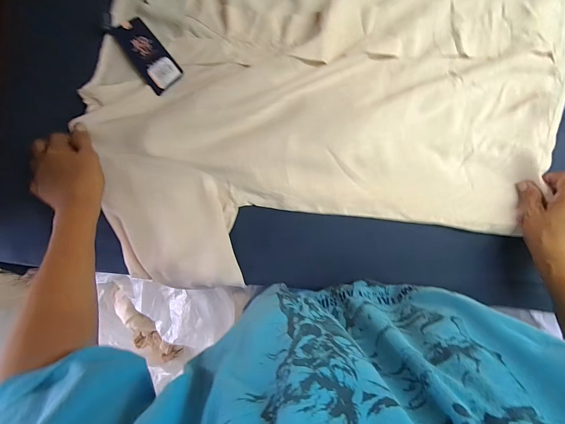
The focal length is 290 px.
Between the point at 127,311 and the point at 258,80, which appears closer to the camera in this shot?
the point at 258,80

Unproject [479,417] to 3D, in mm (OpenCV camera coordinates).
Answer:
(103, 108, 154)

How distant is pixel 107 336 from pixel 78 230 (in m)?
0.89

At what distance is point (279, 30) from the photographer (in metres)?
0.42

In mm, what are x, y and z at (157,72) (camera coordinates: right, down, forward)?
(-173, -193, 407)

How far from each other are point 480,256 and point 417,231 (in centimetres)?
9.0

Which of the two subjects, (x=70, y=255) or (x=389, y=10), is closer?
(x=70, y=255)

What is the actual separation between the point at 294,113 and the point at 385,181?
0.501 feet

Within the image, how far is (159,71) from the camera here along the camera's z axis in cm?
40.7

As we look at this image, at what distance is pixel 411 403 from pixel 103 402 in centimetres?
20.2

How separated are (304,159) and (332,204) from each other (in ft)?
0.24

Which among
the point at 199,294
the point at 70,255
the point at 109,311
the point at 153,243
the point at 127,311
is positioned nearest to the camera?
the point at 70,255

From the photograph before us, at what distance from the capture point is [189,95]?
40.2cm

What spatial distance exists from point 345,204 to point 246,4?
313mm

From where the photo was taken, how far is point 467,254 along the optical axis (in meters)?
0.41

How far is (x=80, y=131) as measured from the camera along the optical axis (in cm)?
38.2

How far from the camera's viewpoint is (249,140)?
38.6 cm

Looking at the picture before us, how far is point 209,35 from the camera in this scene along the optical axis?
417mm

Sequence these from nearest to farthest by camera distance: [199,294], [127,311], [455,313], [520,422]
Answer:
1. [520,422]
2. [455,313]
3. [199,294]
4. [127,311]

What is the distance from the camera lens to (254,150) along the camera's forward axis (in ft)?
1.26

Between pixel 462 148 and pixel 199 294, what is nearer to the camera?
pixel 462 148

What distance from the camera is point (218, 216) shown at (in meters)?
0.40

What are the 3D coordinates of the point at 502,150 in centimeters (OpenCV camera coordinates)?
(29.4, -8.2, 39.2)
